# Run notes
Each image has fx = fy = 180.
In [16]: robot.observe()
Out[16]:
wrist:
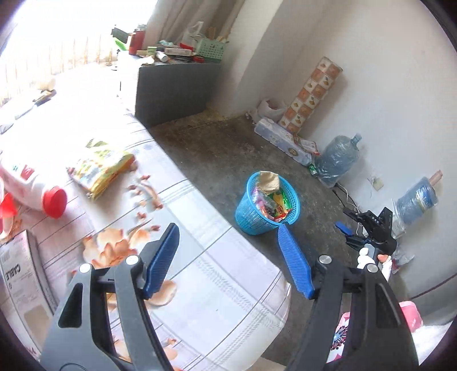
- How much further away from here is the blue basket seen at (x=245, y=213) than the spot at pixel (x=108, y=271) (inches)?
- Around 25.0 inches, I think.
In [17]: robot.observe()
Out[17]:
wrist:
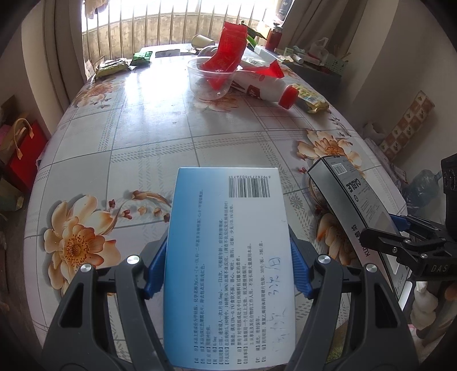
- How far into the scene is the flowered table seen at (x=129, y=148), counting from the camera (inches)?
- 7.0 inches or so.
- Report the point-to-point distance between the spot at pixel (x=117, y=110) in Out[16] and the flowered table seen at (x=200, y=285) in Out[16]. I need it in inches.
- They're about 13.8 inches apart.
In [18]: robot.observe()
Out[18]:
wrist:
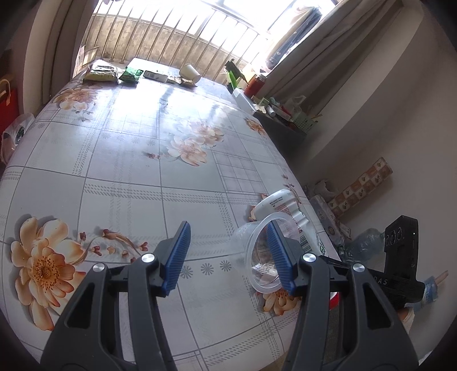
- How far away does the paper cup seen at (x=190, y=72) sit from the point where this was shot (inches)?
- I'd estimate 25.0 inches.
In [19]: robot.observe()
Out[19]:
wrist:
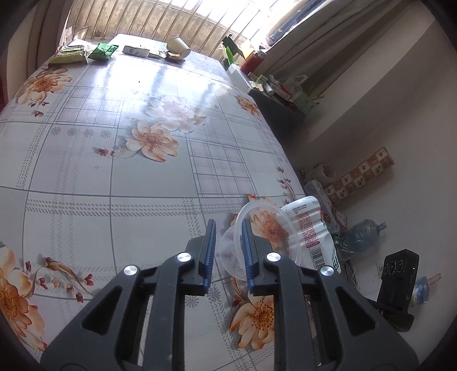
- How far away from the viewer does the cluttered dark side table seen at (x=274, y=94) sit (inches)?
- About 39.3 inches.
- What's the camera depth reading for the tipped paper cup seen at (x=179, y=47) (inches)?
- It's 19.7 inches away.
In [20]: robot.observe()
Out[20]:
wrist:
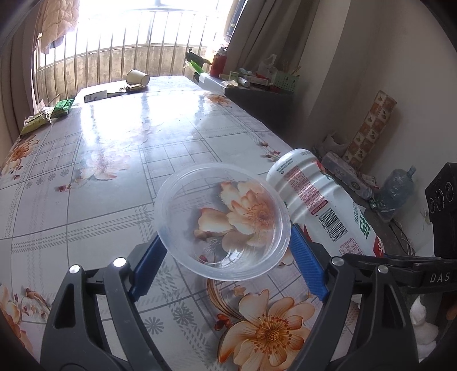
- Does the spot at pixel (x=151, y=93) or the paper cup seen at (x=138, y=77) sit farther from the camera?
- That's the paper cup seen at (x=138, y=77).
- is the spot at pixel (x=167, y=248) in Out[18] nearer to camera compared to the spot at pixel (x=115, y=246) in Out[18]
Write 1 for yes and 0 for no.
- 1
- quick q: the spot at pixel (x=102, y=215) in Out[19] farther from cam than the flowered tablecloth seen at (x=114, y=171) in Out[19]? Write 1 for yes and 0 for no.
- 0
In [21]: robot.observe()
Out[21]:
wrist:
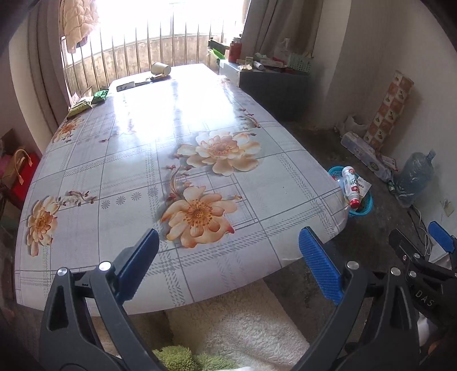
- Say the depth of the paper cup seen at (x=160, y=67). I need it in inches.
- Its depth is about 25.6 inches.
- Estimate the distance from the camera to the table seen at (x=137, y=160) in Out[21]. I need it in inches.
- The depth is 10.0 inches.
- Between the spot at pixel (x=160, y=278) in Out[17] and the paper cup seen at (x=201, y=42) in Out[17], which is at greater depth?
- The paper cup seen at (x=201, y=42) in Out[17] lies farther out.
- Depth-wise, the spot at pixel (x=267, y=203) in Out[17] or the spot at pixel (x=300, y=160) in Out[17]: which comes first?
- That would be the spot at pixel (x=267, y=203) in Out[17].
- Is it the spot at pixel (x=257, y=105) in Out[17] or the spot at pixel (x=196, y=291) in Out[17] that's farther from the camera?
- My answer is the spot at pixel (x=257, y=105) in Out[17].
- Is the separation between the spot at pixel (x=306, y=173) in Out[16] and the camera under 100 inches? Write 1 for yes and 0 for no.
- 1
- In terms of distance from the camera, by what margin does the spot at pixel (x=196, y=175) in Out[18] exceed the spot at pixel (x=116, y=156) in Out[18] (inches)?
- Around 2.4 inches, I think.
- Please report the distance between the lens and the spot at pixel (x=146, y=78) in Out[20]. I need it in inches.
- 21.8 inches or so.
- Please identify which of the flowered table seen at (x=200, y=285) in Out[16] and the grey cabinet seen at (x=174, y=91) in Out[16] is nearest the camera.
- Looks like the flowered table.
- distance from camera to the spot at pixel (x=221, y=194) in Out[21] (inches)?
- Approximately 8.9 inches.
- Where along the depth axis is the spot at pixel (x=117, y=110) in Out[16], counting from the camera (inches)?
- About 11.3 inches.
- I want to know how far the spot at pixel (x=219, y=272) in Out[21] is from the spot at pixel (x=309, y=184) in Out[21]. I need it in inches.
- Somewhere around 7.0 inches.
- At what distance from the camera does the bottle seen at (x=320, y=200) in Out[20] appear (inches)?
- Roughly 5.3 inches from the viewpoint.
